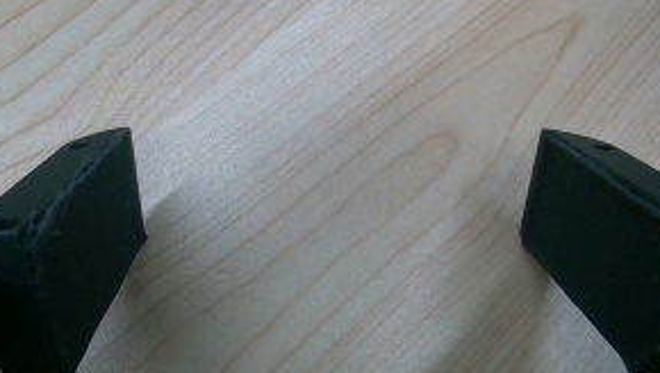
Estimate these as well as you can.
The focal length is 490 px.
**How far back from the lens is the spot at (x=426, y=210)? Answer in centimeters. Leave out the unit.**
10.7

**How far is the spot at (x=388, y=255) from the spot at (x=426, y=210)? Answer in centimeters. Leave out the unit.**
1.3

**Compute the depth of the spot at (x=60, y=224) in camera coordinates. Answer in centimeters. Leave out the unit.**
6.3

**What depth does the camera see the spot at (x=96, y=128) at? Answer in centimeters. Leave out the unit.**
10.7

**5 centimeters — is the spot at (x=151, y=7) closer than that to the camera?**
No.

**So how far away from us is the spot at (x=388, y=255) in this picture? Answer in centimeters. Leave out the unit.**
10.2

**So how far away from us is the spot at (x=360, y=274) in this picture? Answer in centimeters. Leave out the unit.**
10.0

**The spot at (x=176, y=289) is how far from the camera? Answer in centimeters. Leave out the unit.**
9.6

